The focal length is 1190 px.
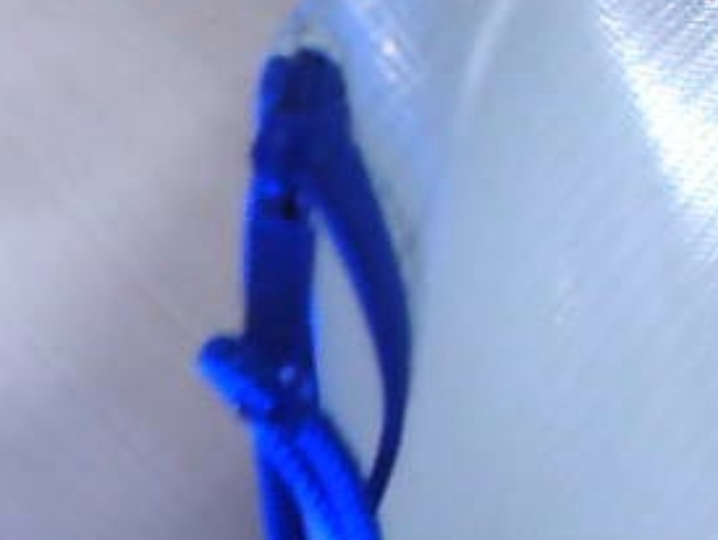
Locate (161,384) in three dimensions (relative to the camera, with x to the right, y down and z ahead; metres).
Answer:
(-0.046, 0.026, 0.278)

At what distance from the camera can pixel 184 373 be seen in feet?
0.924

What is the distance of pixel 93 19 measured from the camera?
0.354 m

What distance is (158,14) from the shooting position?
362 mm

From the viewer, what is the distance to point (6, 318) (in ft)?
0.922

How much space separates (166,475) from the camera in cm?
26.3

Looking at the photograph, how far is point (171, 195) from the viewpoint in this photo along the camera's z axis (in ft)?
1.037

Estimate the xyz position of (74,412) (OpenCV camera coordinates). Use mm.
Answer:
(-64, 32, 269)

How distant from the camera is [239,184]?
324mm

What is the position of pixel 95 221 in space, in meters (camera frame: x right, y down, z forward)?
(-0.067, -0.012, 0.305)

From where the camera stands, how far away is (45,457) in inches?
10.24

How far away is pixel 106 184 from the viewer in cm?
31.4
